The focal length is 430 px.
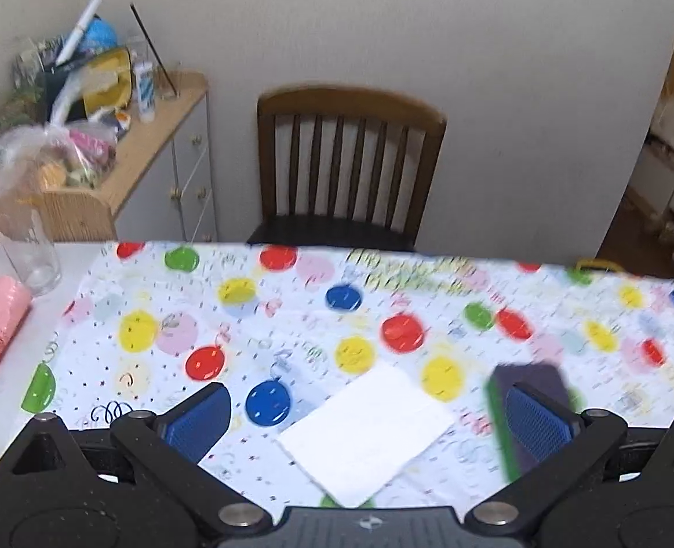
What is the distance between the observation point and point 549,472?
0.219 feet

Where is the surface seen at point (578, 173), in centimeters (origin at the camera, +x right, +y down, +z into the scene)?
(72.5, -31.0, 114.9)

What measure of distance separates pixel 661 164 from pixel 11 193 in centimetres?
308.4

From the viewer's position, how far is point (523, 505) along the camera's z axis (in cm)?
5.9

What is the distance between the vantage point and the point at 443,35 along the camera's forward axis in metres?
0.91

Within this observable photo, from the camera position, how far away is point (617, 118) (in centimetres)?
102.7

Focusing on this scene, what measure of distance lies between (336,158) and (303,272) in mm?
675

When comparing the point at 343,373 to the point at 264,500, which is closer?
the point at 264,500

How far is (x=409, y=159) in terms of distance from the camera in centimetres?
104.9

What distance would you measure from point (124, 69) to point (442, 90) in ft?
2.42

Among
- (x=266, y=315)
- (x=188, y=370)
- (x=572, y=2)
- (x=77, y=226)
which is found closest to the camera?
(x=188, y=370)

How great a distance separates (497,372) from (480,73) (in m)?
0.88

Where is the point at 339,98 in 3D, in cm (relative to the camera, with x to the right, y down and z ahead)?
(0.1, -41.2, 96.7)

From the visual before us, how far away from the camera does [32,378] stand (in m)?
0.33

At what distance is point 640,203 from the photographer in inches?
93.41

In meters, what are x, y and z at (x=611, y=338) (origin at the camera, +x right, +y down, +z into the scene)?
(0.315, 0.074, 0.425)

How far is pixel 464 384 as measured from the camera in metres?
0.37

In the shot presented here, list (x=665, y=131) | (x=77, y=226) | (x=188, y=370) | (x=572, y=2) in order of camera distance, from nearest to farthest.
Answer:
1. (x=188, y=370)
2. (x=77, y=226)
3. (x=572, y=2)
4. (x=665, y=131)

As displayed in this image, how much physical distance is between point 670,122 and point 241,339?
3.05 m

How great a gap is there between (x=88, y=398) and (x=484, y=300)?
41.4cm

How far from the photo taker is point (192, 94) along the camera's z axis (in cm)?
88.6

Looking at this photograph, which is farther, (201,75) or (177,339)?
(201,75)

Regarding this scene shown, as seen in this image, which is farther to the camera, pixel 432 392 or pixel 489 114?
pixel 489 114
